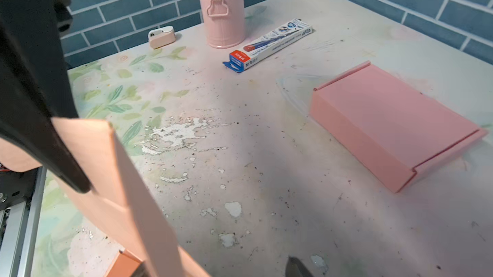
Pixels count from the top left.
As a diptych made by cutting this image in two, which panel shows the pink paper box at x=399, y=131, right or left?
Answer:
right
If the camera rolled a full turn around its lens axis, which side of the image would the pink paper box at x=399, y=131 be on, left or right?
Answer:
right
